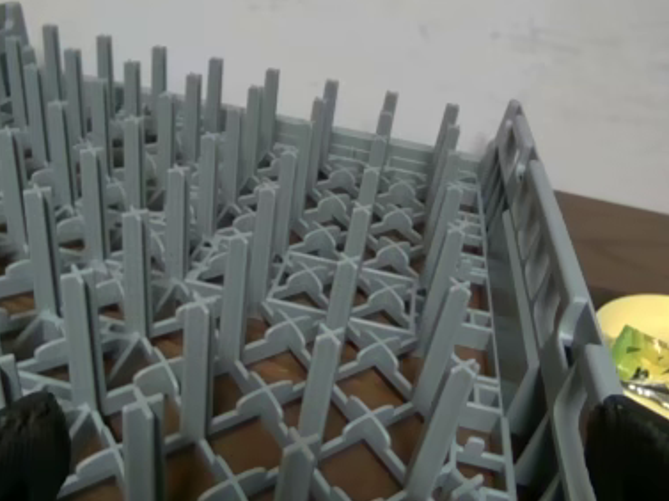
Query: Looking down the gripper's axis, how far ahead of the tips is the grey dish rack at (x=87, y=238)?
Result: Around 0.254 m to go.
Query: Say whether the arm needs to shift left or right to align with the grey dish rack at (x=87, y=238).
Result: I'm going with left.
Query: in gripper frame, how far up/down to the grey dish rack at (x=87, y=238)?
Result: Move the gripper 0.097 m down.
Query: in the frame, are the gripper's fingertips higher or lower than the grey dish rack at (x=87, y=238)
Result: In the frame, the gripper's fingertips appear lower than the grey dish rack at (x=87, y=238).
